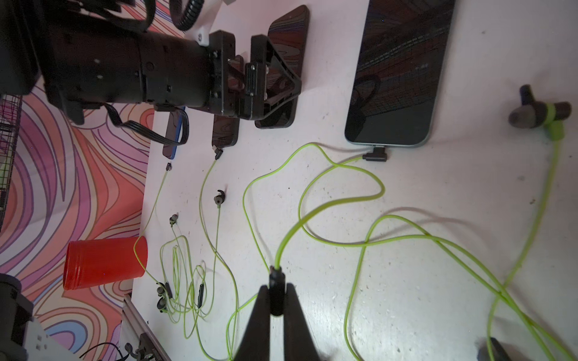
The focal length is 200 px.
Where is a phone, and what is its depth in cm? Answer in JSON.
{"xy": [406, 32], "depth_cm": 17.9}
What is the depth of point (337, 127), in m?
0.221
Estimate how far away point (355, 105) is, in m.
0.203
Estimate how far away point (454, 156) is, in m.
0.153
